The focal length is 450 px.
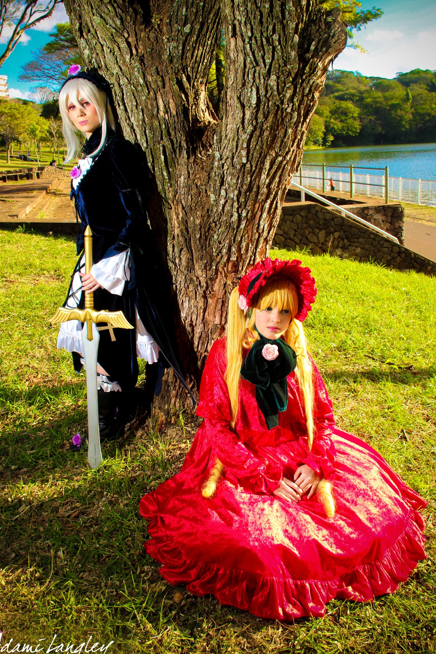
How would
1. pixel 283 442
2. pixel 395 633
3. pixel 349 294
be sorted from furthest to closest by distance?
pixel 349 294 → pixel 283 442 → pixel 395 633

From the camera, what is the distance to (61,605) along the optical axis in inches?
71.9

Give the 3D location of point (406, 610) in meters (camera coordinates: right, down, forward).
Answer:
(0.76, 1.15, 1.82)

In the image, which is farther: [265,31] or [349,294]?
[349,294]

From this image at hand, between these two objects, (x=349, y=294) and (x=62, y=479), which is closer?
(x=62, y=479)

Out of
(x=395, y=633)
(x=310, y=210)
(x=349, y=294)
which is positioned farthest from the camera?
(x=310, y=210)

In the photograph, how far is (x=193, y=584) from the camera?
1.85 meters

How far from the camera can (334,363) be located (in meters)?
3.81

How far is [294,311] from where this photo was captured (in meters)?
1.98

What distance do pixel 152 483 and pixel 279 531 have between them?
0.88 metres

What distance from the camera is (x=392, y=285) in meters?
6.18

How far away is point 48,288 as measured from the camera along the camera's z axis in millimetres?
5054

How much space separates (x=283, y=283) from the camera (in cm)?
191

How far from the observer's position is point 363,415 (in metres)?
3.11

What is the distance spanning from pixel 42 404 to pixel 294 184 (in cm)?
905

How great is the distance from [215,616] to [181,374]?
1122 millimetres

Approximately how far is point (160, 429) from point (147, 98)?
1901 millimetres

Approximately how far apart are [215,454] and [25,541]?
100 centimetres

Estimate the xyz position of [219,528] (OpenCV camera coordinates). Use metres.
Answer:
(0.00, 0.83, 1.85)

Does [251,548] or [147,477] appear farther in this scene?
[147,477]

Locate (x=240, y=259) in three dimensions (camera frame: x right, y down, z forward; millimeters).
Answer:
(126, -371, 2457)

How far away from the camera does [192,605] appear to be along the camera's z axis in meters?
1.84

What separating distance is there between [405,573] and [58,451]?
1956 millimetres
